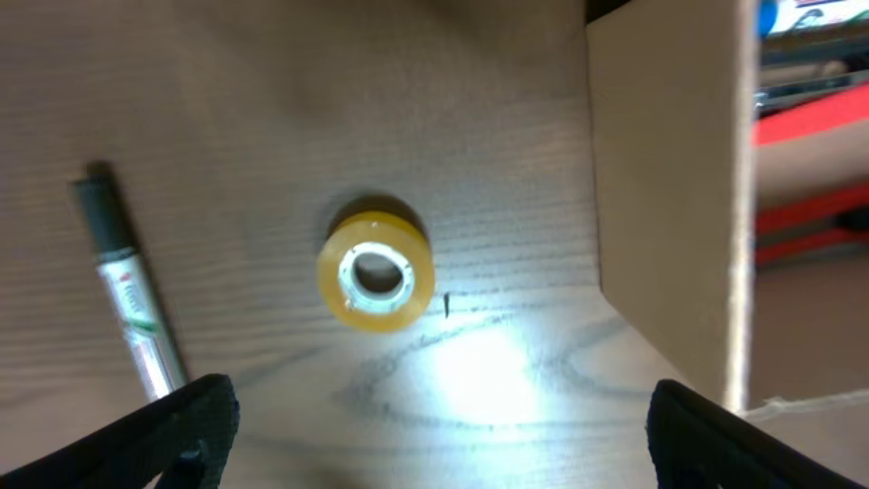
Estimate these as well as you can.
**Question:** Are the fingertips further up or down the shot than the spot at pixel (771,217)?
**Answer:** The fingertips are further down in the shot.

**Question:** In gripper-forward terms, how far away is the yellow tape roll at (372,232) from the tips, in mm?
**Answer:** I'd say 108 millimetres.

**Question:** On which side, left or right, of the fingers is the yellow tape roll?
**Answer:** My answer: left.

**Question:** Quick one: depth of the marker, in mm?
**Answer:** It's 200 millimetres away.

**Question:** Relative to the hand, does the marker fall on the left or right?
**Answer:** Left, judging by the image.

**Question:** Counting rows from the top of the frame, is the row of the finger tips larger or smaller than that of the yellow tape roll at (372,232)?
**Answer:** The row number is larger for the finger tips.

